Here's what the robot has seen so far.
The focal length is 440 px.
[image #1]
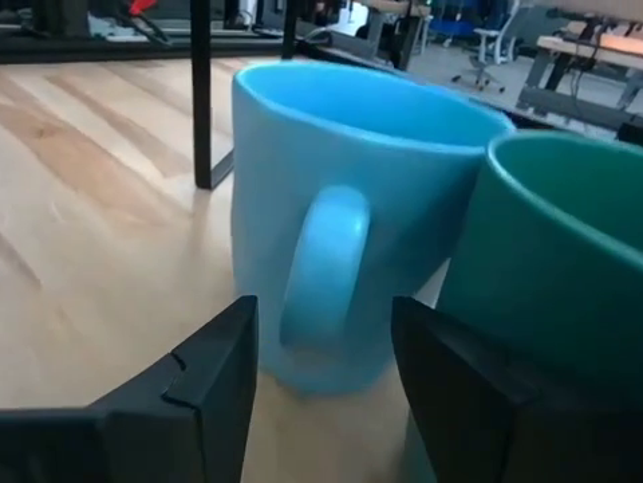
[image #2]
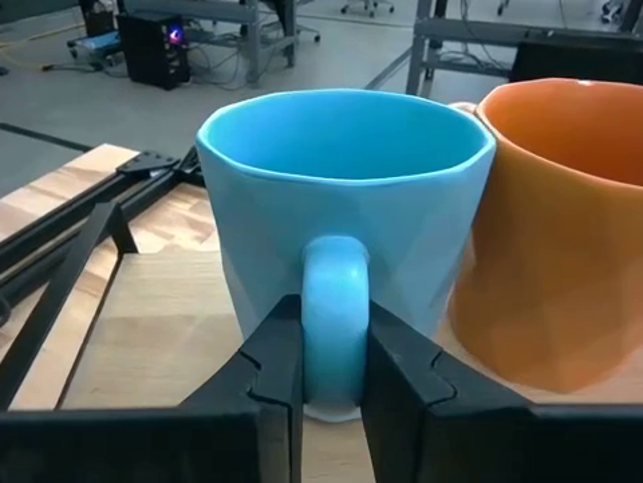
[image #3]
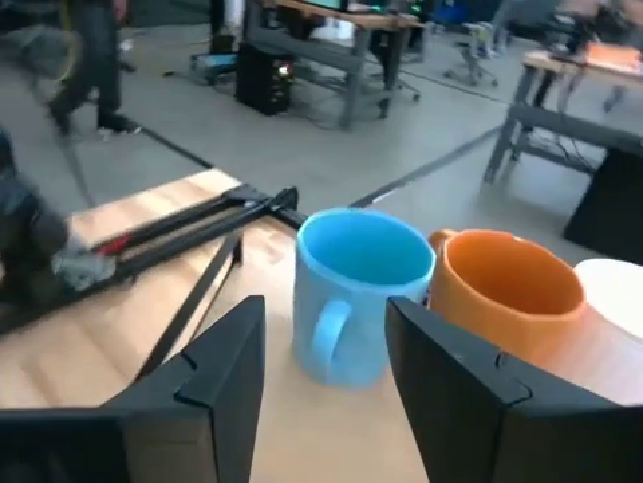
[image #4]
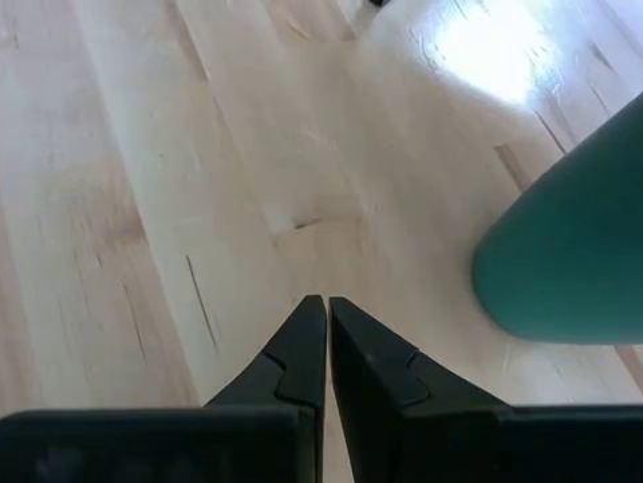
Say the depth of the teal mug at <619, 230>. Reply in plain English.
Looks like 121 mm.

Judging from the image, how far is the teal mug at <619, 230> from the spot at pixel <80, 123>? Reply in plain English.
Best guess: 188 mm.

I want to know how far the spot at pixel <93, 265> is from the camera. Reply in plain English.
It's about 149 mm away.

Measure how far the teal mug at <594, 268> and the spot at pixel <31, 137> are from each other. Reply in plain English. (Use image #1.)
I'd say 328 mm.

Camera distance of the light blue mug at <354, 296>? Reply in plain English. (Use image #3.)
297 mm, roughly.

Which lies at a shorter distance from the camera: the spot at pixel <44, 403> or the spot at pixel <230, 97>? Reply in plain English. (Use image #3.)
I'd say the spot at pixel <44, 403>.

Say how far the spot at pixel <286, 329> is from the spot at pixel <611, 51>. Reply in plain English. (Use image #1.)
Just about 3190 mm.

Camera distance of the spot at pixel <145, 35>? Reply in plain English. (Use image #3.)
I'd estimate 5012 mm.

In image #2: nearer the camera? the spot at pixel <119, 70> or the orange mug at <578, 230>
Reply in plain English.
Should be the orange mug at <578, 230>.

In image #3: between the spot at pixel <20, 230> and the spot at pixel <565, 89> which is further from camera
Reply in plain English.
Probably the spot at pixel <565, 89>.

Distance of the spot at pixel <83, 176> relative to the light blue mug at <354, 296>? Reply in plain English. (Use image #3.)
About 2635 mm apart.

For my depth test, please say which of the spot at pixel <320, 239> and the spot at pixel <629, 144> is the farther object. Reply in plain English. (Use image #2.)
The spot at pixel <629, 144> is the farther one.

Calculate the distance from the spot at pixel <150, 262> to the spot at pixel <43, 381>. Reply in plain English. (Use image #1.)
Best guess: 72 mm.

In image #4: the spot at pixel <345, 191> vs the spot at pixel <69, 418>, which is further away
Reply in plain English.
I'd go with the spot at pixel <345, 191>.

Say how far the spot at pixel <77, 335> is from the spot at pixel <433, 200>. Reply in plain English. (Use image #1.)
133 mm

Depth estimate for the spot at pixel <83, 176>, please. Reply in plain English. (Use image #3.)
Looks like 2473 mm.

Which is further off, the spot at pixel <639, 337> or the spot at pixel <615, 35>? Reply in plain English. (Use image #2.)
The spot at pixel <615, 35>.

